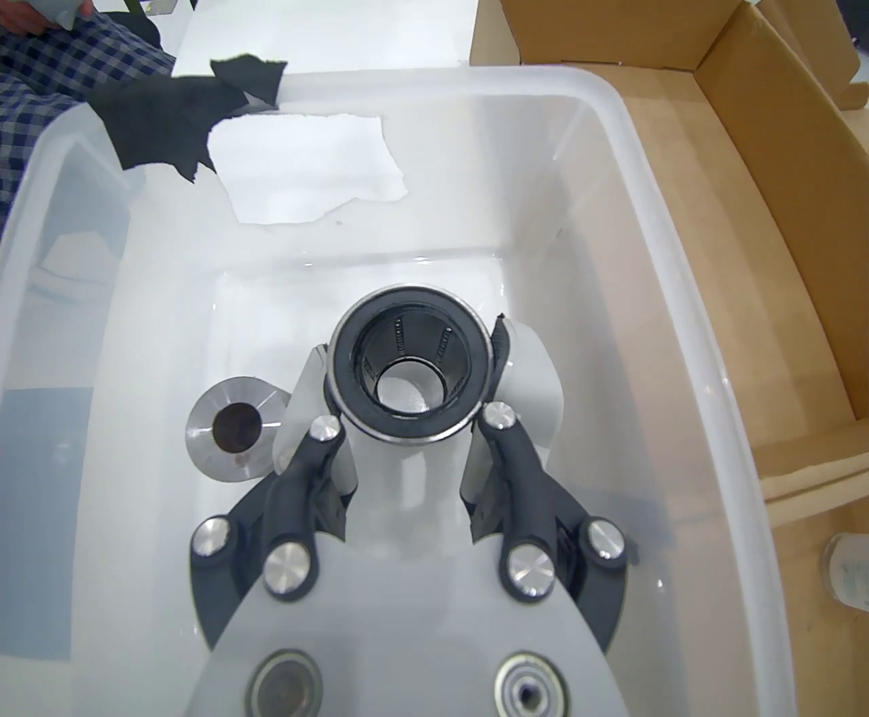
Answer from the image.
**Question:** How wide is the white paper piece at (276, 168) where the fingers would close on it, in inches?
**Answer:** It measures about 2.8 in.

